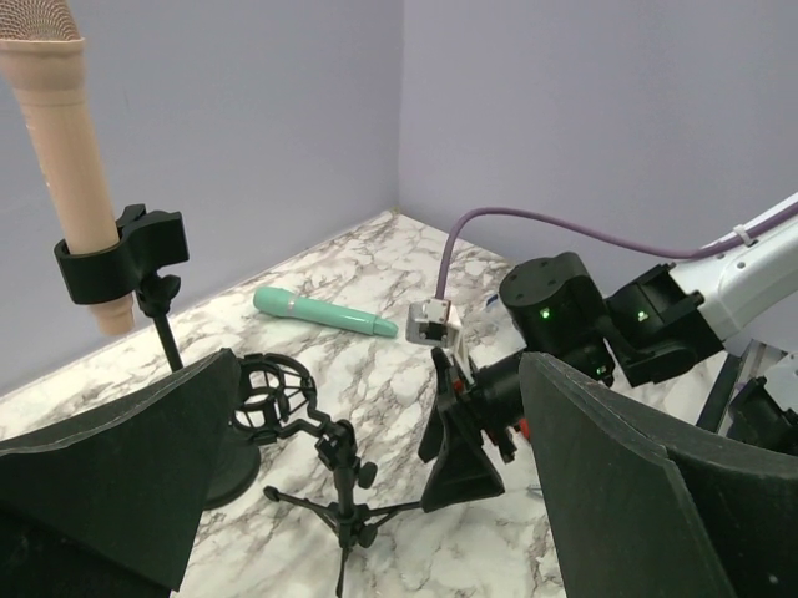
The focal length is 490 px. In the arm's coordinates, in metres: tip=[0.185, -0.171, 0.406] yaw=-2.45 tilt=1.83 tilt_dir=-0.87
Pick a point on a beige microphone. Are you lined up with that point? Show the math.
Beige microphone: at (43, 65)
Where the gripper would land if lowered straight down: below the picture
Offset right in the picture ~ -0.198 m
Offset up in the picture ~ 0.190 m
Picture right, in the arm's axes = (cos(yaw), sin(yaw)) = (cos(-2.45), sin(-2.45)) = (-0.770, -0.638)
Picture up, in the arm's axes = (-sin(yaw), cos(yaw)) = (0.638, -0.770)
Move = offset right * picture right + offset up * picture up = -0.198 * (-0.770, -0.638) + 0.190 * (0.638, -0.770) = (0.274, -0.020) m
Goal = tip + move = (0.185, -0.171) + (0.274, -0.020) = (0.459, -0.191) m
Length of the move = sqrt(0.274**2 + (-0.020)**2) = 0.275 m
Lined up (within 0.02 m)? 0.275 >= 0.02, so no
